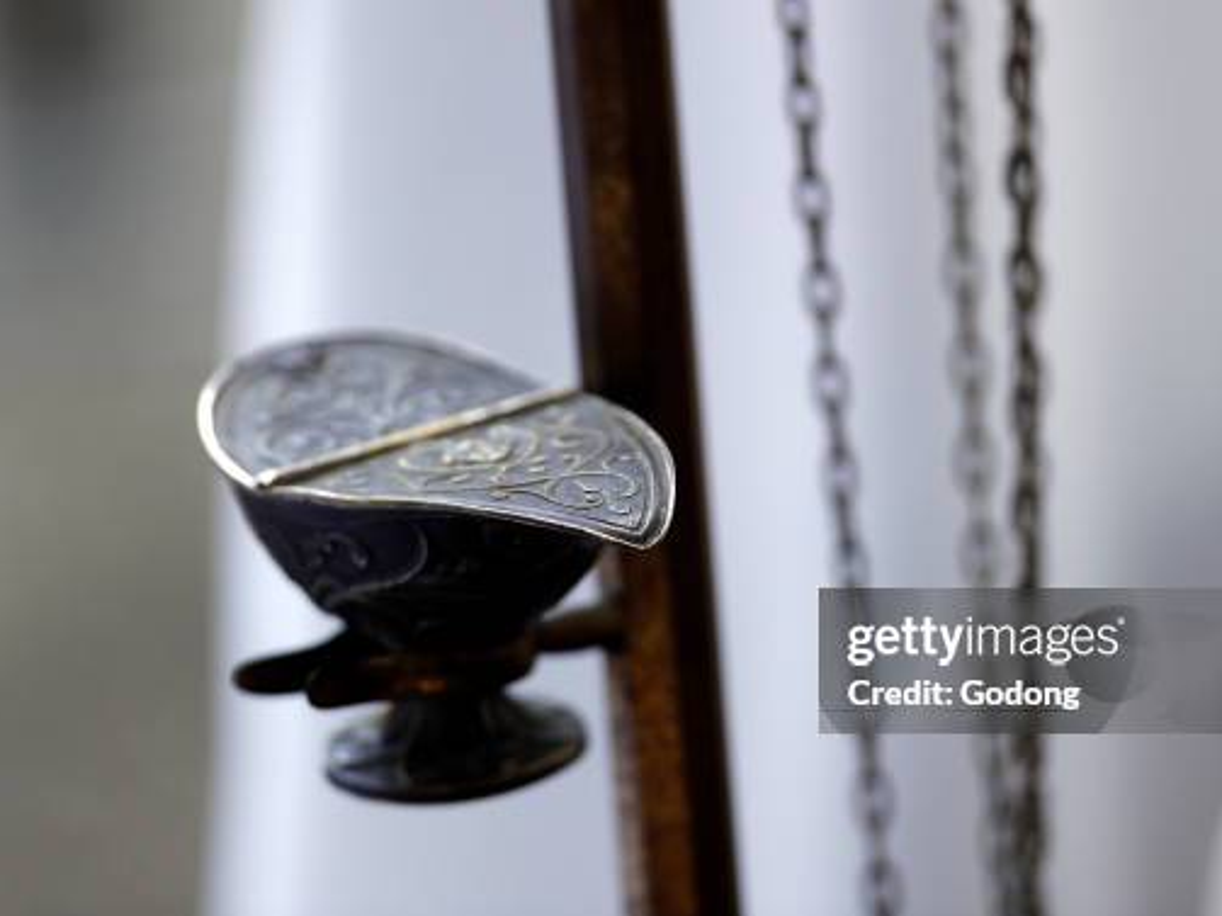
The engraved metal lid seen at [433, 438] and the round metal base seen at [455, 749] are 0.08 metres apart.
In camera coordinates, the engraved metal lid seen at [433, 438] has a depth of 0.65 metres.
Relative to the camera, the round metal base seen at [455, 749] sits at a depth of 0.66 metres.
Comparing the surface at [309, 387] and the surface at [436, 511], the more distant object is the surface at [309, 387].
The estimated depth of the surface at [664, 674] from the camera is 0.72 metres.
